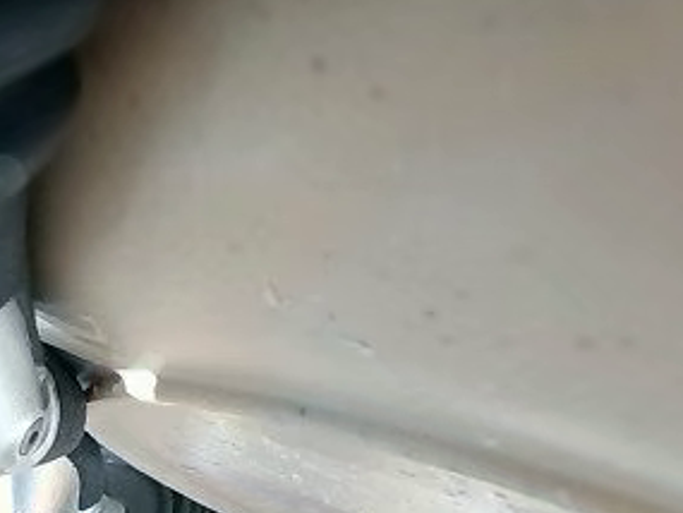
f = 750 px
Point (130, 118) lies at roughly 0.071 m from the camera.
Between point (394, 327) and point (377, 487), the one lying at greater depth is point (377, 487).
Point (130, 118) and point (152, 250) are 0.015 m apart.
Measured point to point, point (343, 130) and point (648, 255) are 0.026 m apart.
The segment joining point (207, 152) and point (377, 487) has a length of 0.056 m.
